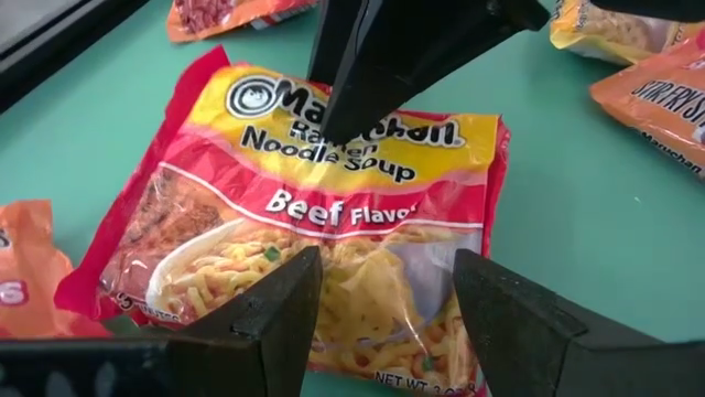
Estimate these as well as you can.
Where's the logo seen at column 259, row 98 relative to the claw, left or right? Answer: left
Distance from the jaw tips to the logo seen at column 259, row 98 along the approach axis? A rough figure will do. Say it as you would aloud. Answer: four centimetres
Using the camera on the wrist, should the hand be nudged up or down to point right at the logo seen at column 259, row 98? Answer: up
